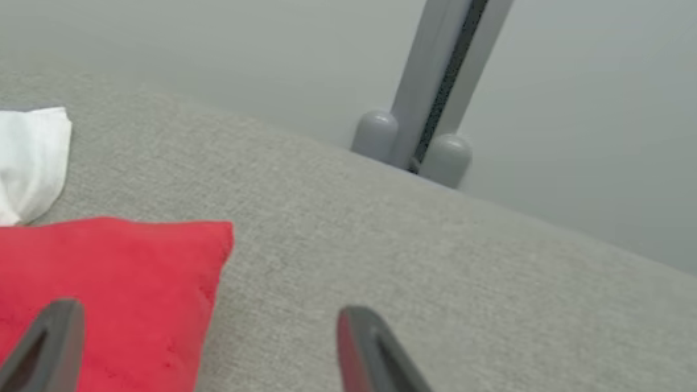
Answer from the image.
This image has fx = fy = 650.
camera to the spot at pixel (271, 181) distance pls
About 32.2 centimeters from the camera.
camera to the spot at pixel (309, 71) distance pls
About 64.3 centimeters from the camera.
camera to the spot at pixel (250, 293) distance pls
About 24.9 centimeters from the camera.
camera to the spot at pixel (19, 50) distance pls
About 39.3 centimeters from the camera.
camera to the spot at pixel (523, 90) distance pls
About 59.6 centimeters from the camera.
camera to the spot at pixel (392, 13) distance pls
About 59.3 centimeters from the camera.
